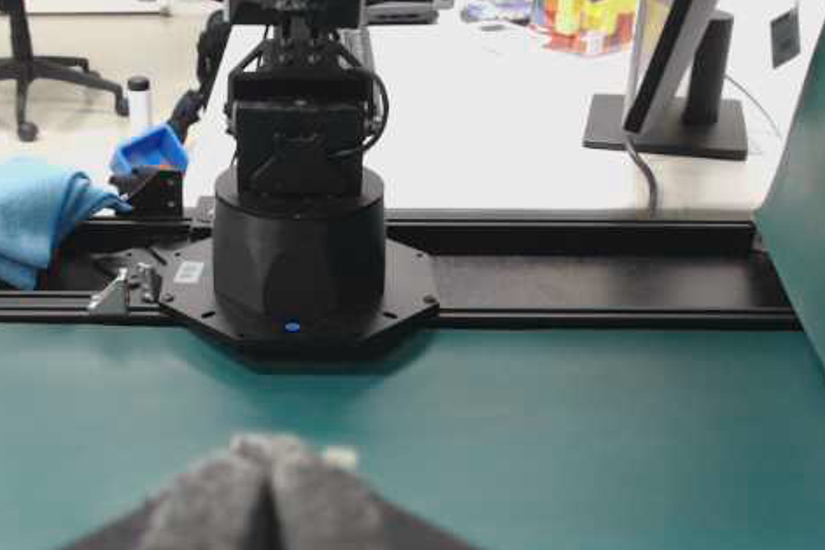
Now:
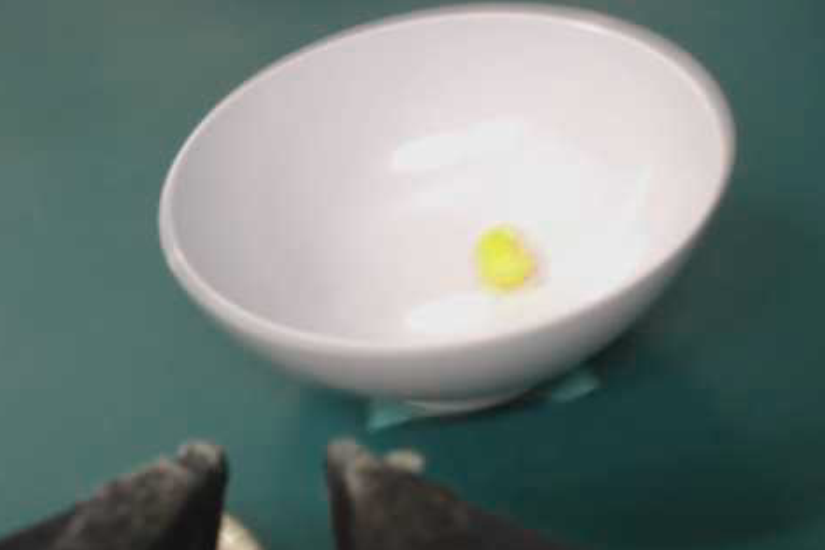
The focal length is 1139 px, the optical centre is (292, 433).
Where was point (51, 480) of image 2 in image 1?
out of view
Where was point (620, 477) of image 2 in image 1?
out of view
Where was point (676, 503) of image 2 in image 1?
out of view
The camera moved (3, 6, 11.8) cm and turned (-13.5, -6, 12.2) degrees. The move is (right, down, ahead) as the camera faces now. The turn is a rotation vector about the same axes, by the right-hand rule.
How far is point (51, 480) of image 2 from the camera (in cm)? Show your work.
Match in image 1: out of view, so can't triangulate
Depth ≈ 35.4 cm
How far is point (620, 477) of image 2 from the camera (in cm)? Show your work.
Match in image 1: out of view, so can't triangulate
Depth ≈ 31.1 cm
